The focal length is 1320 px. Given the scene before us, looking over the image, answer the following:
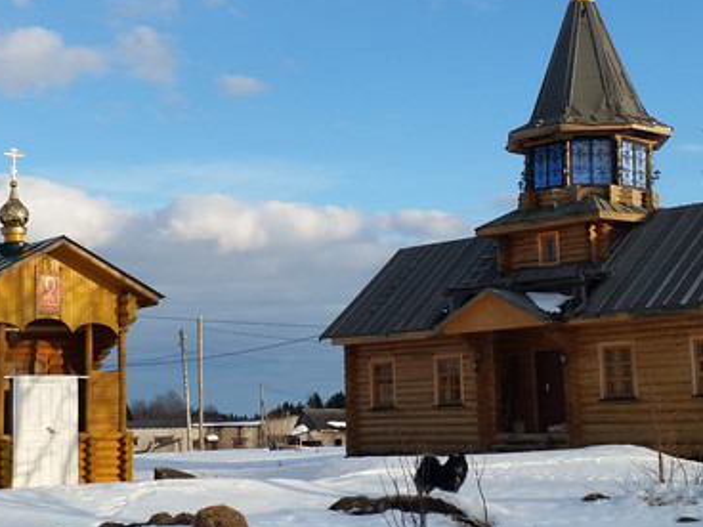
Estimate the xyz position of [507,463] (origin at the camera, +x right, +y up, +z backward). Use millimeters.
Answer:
(2450, -3156, -21392)

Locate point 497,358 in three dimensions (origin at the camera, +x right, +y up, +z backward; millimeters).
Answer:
(3212, -2078, -29703)

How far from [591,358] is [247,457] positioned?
54.7 ft

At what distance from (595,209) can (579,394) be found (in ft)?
13.1

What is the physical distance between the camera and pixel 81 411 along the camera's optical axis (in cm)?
2287

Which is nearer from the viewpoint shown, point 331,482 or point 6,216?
point 331,482

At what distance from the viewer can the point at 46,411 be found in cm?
2188

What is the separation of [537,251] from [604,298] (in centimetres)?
313

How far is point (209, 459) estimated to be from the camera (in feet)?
135

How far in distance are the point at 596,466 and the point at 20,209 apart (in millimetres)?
12382

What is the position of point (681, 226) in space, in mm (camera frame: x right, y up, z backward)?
(6775, 792, -27771)

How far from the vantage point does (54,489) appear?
63.0 ft

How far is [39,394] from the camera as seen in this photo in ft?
71.5

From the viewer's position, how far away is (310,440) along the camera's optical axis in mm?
53521

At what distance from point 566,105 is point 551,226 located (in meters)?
2.72

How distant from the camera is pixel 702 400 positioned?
81.7 ft

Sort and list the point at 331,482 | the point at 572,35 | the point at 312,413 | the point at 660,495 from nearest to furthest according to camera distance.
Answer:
the point at 660,495
the point at 331,482
the point at 572,35
the point at 312,413

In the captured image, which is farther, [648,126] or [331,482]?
[648,126]

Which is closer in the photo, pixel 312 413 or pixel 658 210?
pixel 658 210

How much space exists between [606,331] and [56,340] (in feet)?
35.1

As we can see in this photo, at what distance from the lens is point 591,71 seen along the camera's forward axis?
29.8 m

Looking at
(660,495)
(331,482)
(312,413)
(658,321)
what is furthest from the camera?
(312,413)

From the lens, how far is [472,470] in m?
20.4
